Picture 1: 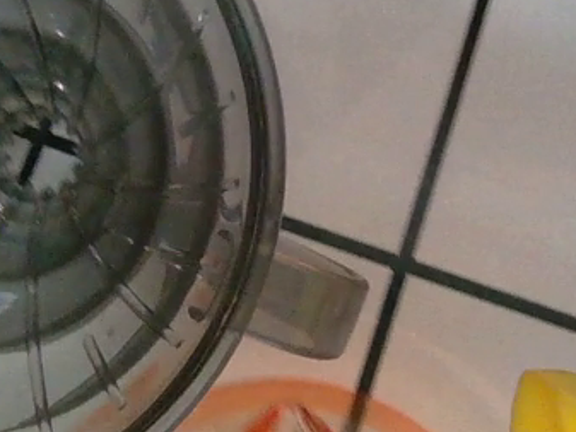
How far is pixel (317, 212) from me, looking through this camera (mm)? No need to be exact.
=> 174
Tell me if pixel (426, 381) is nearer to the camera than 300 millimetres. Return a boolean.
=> true
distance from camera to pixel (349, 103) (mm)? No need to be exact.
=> 178
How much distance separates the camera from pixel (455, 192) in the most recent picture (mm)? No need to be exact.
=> 176
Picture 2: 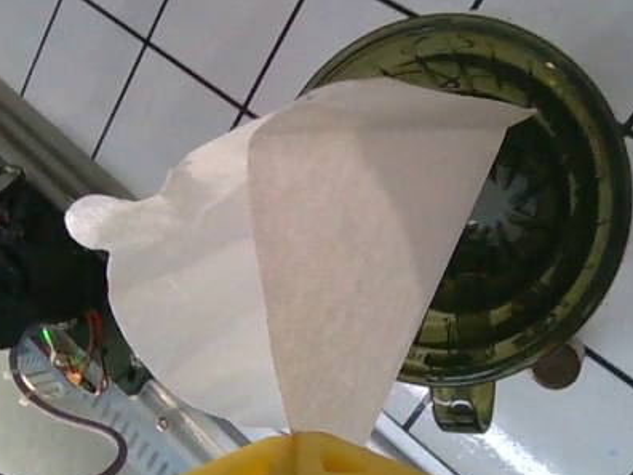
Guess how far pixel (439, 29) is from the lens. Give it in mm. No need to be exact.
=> 181
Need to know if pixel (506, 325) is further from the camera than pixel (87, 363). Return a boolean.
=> false
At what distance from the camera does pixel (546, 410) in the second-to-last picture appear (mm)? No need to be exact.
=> 89
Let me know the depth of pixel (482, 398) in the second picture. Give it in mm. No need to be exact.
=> 189
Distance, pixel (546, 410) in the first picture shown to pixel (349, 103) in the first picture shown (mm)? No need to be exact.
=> 105
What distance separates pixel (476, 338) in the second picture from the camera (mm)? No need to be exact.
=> 187
